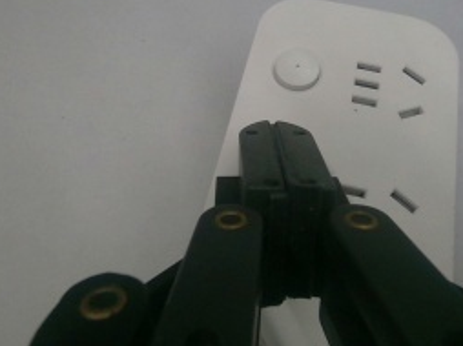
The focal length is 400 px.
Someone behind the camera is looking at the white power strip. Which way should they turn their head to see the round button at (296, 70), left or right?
left
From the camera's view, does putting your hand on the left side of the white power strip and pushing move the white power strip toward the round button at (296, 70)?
no
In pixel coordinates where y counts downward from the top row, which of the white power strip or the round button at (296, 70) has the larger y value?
the white power strip
